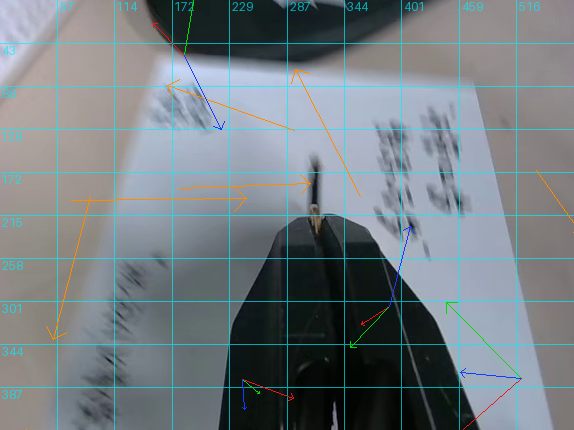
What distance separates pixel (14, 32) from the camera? It's 28.9 centimetres away.
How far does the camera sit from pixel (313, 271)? Depth: 6.9 centimetres.
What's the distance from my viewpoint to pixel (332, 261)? It's about 7.3 centimetres away.
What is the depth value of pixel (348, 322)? It's roughly 6.3 centimetres from the lens.
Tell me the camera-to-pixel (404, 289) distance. Maybe 6.9 centimetres.
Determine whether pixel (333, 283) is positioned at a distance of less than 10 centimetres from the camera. yes
